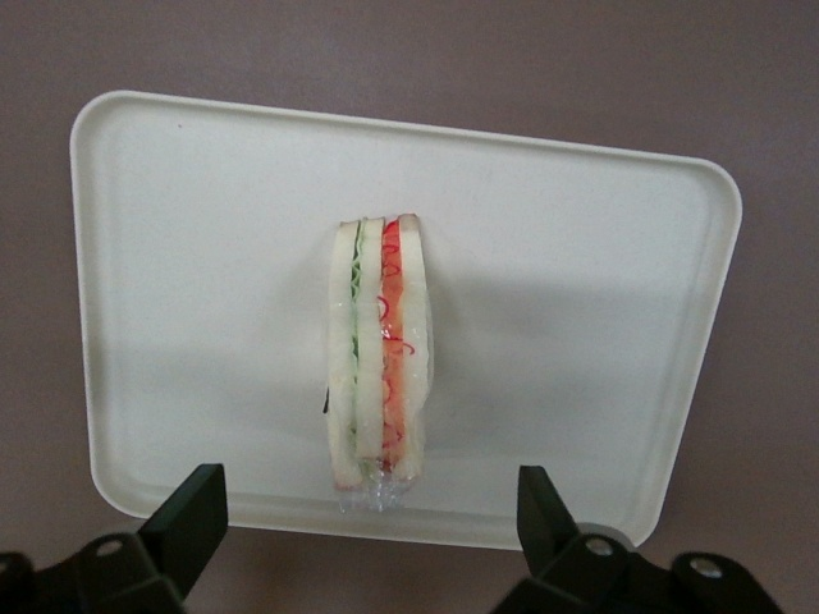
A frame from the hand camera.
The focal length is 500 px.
longest extent of the tray (cm):
38.0
the tray distance from viewpoint (cm):
29.2
the tray width, estimated (cm):
26.8
